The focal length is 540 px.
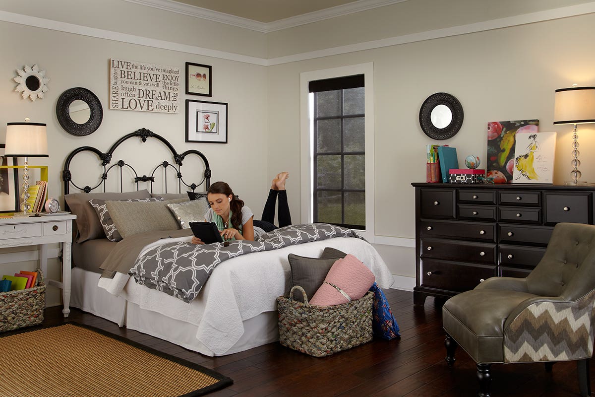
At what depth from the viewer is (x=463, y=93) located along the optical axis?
189 inches

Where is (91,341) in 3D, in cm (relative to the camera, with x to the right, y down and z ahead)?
(-135, 94, 357)

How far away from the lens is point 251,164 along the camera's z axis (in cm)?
623

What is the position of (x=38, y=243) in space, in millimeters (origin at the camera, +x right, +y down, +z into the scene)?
(-1930, 334, 4047)

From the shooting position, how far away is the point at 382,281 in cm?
424

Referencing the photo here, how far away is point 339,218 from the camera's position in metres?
5.87

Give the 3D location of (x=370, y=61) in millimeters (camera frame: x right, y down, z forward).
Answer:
(728, -1369, 5445)

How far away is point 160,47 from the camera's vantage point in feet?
17.5

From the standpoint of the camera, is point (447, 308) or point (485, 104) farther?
point (485, 104)

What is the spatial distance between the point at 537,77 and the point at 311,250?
234cm

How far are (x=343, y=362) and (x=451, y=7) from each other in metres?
3.32

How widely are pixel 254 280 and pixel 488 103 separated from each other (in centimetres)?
264

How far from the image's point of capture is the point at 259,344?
3.54 m

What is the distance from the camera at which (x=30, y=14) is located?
444 centimetres

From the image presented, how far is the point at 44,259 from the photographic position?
445 centimetres

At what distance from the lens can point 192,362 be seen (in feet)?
10.6

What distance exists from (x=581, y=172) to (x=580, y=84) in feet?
2.23

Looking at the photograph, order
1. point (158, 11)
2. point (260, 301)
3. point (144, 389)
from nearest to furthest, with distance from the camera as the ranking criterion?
1. point (144, 389)
2. point (260, 301)
3. point (158, 11)

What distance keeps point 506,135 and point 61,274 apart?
12.8 ft

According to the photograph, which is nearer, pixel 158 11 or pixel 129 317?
pixel 129 317

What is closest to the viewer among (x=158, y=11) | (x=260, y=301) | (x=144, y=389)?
(x=144, y=389)

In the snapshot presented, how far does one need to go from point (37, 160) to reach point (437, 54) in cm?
359

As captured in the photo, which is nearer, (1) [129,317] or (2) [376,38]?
(1) [129,317]
